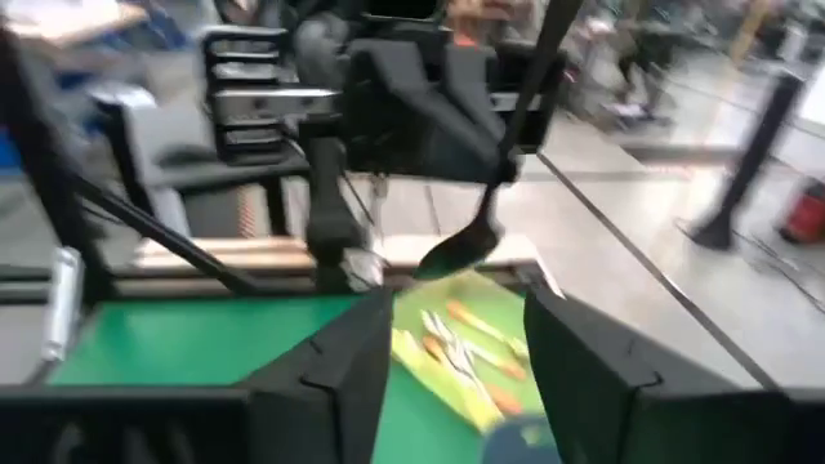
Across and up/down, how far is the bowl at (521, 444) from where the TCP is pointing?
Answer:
About 95 millimeters to the right and 290 millimeters down.
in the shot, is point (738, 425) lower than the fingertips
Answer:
Yes.
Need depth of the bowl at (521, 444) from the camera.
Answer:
Estimated at 422 millimeters.
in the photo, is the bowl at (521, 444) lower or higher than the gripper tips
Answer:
The bowl at (521, 444) is lower in the photo.
